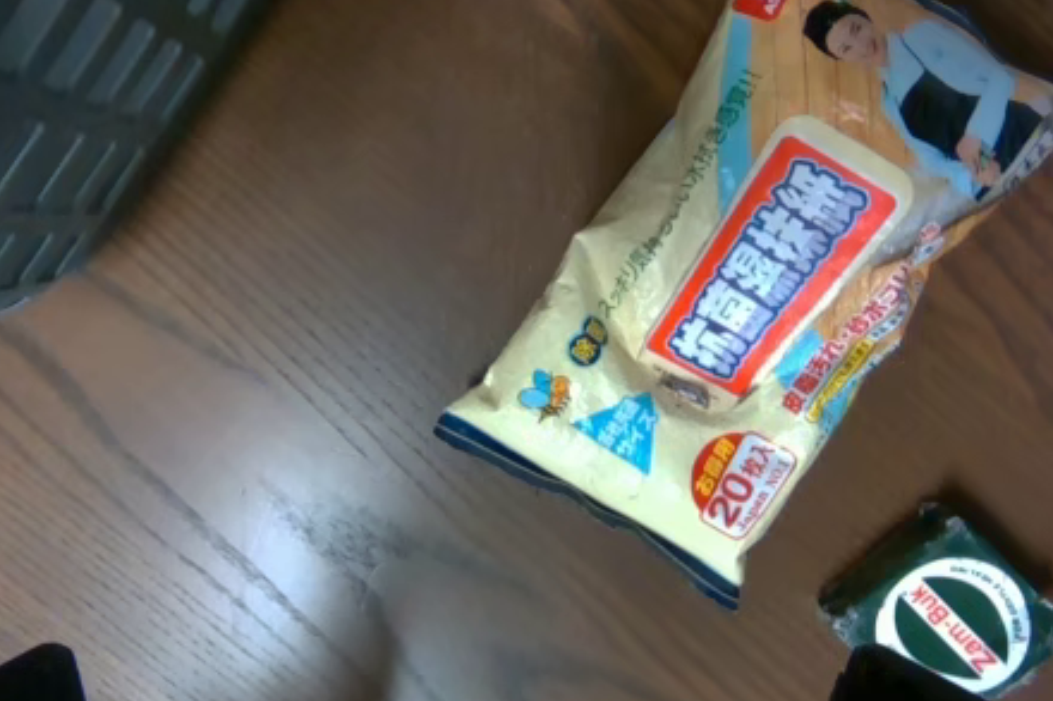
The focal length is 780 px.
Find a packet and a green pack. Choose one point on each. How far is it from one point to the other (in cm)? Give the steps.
Packet: at (661, 400), depth ≈ 27.8 cm
Green pack: at (932, 599), depth ≈ 29.3 cm
Gap in the image plane ≈ 13.1 cm
Depth gap = 29.3 − 27.8 = 1.5 cm
Total distance = √(gap in the image plane² + depth gap²) = √(13.1² + 1.5²) = 13.2 cm
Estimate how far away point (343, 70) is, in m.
0.299
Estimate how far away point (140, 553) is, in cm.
34.2
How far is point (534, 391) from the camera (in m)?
0.281
